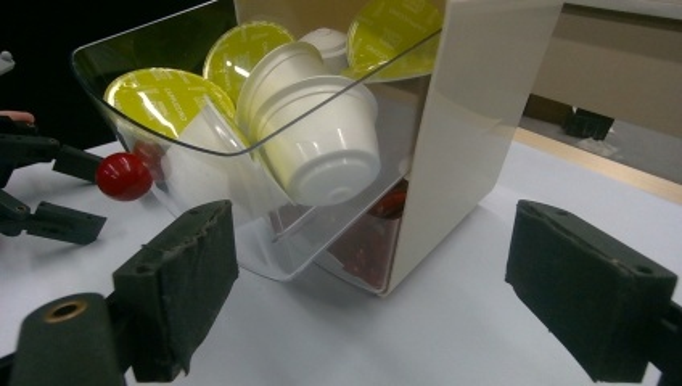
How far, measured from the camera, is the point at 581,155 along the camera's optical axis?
43.8 cm

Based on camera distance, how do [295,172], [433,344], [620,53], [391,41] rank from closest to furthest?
[295,172], [391,41], [433,344], [620,53]

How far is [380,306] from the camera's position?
223 millimetres

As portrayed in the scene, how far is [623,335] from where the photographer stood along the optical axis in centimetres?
6.3

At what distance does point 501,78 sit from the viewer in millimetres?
184

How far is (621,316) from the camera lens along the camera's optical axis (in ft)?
0.203

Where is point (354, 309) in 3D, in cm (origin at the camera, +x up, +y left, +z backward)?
(-7.4, -0.9, -22.0)

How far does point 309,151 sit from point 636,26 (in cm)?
160.9

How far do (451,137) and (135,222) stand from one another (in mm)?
245

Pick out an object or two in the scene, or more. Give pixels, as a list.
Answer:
- clear drawer [240,161]

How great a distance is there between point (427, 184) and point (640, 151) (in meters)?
2.358

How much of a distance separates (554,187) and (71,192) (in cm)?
44.3

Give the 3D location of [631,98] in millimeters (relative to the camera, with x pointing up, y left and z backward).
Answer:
(355, -1098, -1310)

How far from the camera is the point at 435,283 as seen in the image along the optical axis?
0.238 m

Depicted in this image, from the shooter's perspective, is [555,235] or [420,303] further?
[420,303]

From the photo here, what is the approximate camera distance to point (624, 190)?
0.340 meters

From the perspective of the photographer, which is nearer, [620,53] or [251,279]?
[251,279]

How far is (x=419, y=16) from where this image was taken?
0.179 meters
